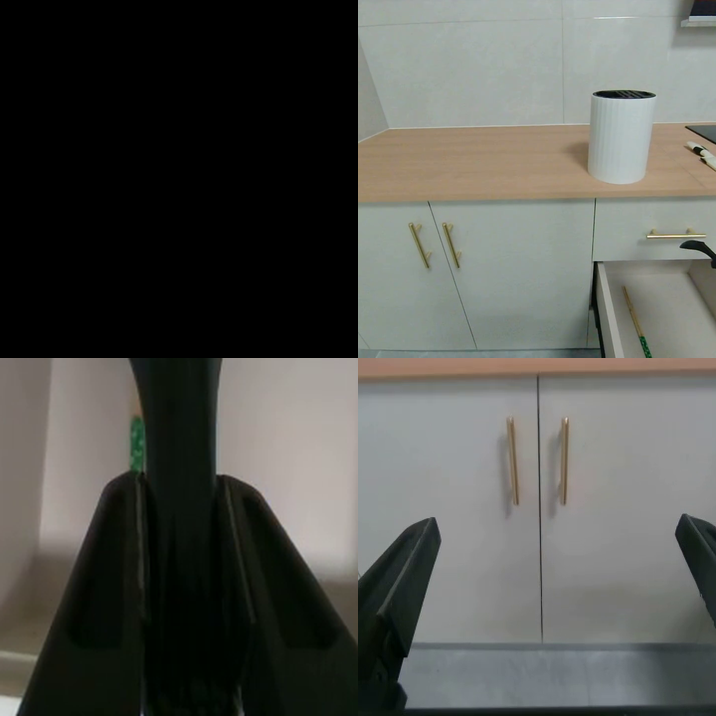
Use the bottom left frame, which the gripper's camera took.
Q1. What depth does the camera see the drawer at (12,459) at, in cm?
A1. Maybe 43.2 cm.

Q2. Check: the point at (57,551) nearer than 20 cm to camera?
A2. no

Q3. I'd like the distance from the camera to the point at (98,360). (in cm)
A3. It's roughly 49.6 cm from the lens.

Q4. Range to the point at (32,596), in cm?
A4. Depth: 49.9 cm.

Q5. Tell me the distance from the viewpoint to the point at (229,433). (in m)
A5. Its depth is about 0.490 m.

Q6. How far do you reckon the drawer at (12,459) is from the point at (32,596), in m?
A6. About 0.142 m.

